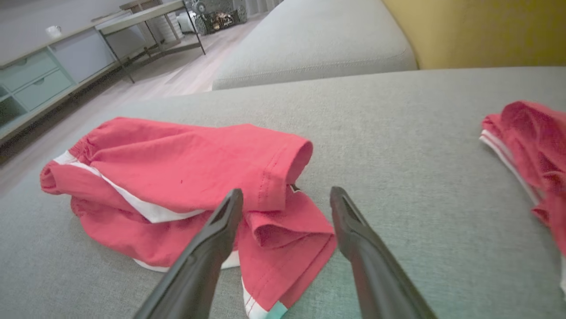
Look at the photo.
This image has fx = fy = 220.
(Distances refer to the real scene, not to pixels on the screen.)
The point at <440, 122> and the point at <306, 244> sit about 20 cm from each other.
The estimated depth of the point at <431, 217> from the camera is 17 cm.
From the viewpoint of this photo, the point at <306, 244> is 16 cm away.
Out of the point at <232, 121> and the point at <440, 122>, the one further from the camera is the point at <232, 121>.
From the camera's viewpoint, the closer of the point at <167, 155> and the point at <124, 83> is the point at <167, 155>.
